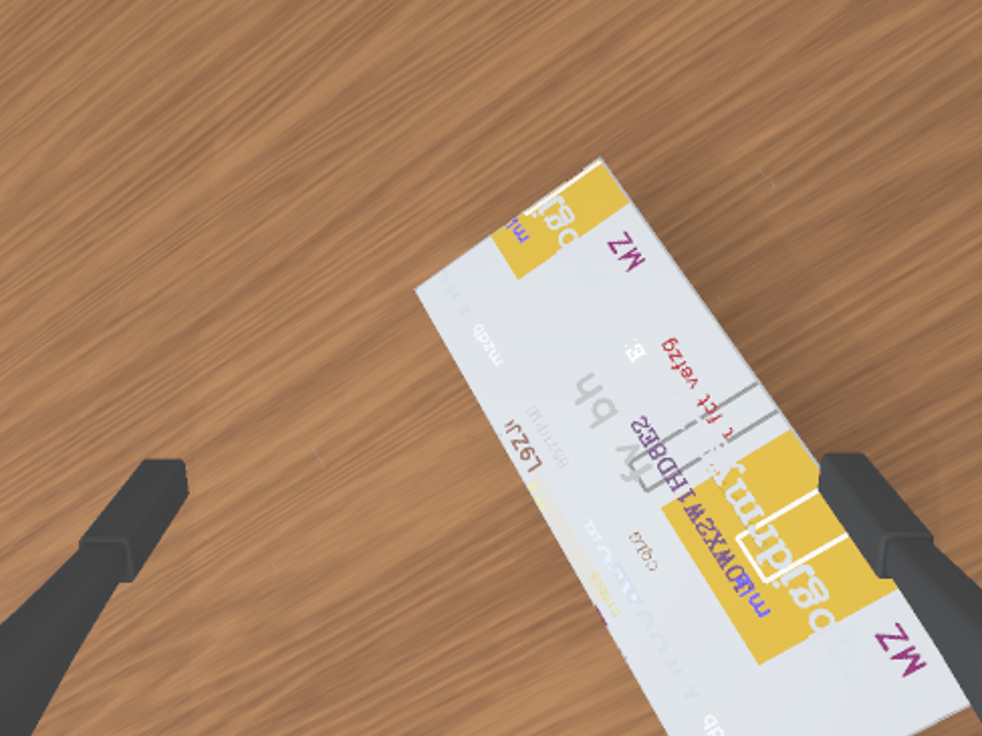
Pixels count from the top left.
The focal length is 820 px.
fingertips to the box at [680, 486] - 4.0 inches
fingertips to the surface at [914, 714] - 5.4 inches
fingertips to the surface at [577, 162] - 7.4 inches
